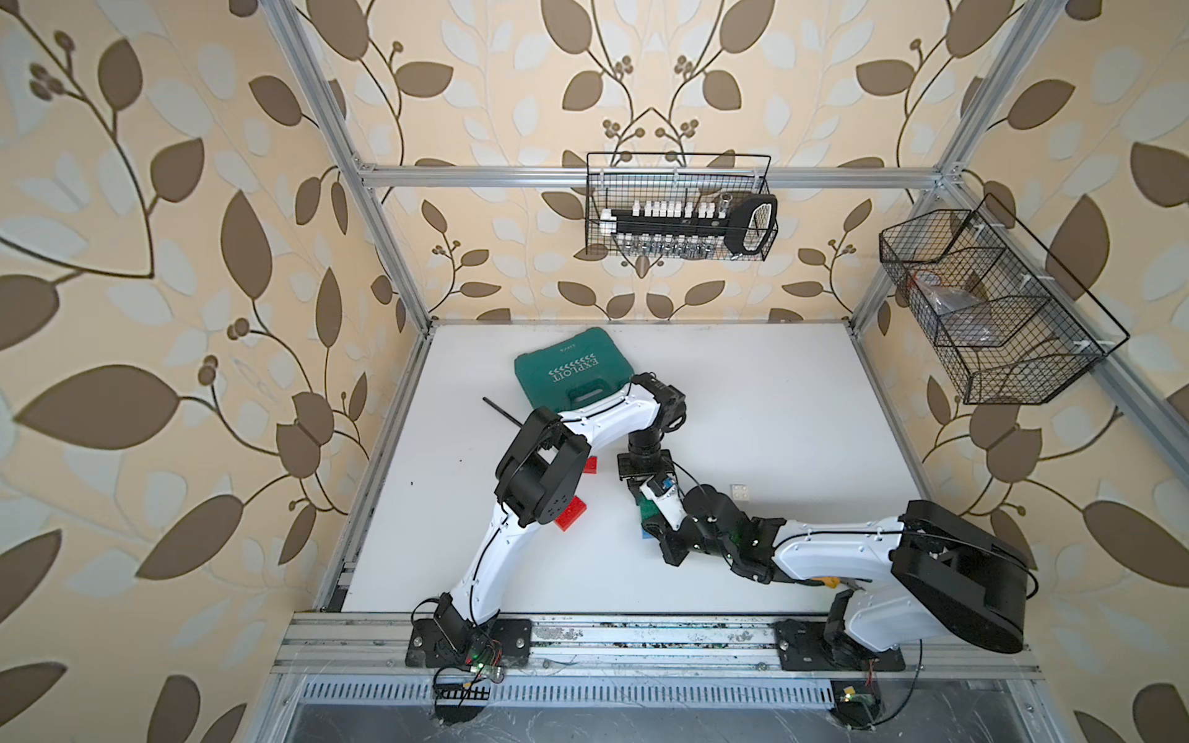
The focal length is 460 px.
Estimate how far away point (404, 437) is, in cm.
103.0
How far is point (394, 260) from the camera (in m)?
1.093
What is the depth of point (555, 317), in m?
1.259
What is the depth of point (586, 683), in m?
0.721
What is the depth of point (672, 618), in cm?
77.8
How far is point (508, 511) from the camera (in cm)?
59.6
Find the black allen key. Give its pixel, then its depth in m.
(495, 407), 1.060 m
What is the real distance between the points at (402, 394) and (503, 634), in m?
0.648
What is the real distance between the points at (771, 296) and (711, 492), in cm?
69.4
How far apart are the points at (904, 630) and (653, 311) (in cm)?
86.8
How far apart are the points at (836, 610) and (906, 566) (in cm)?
28.0
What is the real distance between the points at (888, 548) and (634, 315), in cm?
87.2
